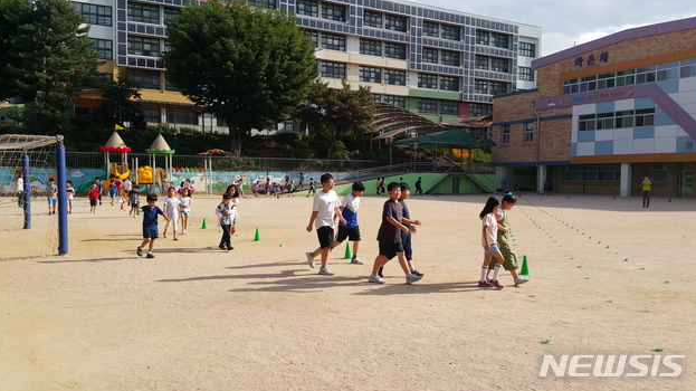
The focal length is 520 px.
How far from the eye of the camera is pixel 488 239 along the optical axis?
26.3 ft

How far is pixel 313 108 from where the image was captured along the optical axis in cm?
4919

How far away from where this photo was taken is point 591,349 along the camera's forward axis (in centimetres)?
528

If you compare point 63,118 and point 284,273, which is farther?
point 63,118

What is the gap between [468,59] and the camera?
222 ft

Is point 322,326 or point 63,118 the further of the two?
point 63,118

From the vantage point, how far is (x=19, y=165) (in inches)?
809

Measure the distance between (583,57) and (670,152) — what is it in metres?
10.4

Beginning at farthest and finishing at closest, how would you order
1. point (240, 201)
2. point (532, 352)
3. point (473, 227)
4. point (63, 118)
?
point (63, 118), point (240, 201), point (473, 227), point (532, 352)

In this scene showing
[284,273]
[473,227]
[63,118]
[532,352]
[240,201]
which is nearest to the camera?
[532,352]

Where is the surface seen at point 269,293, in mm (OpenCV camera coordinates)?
(-1181, 1476, 7831)

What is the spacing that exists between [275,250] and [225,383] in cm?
760

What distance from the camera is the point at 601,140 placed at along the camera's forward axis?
40014 mm

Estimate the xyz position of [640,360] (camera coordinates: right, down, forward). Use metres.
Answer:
(2.81, 1.58, 4.97)

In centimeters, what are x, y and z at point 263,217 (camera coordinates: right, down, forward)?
(-351, 90, 2143)

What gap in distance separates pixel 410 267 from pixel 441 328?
2680mm

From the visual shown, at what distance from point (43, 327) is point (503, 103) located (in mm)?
47893

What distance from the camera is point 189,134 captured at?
48.2 meters

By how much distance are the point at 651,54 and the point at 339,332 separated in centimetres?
3936

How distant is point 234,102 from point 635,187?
3286 centimetres

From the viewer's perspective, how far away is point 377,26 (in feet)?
206

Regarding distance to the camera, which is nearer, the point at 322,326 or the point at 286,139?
the point at 322,326

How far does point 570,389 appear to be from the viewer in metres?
4.40
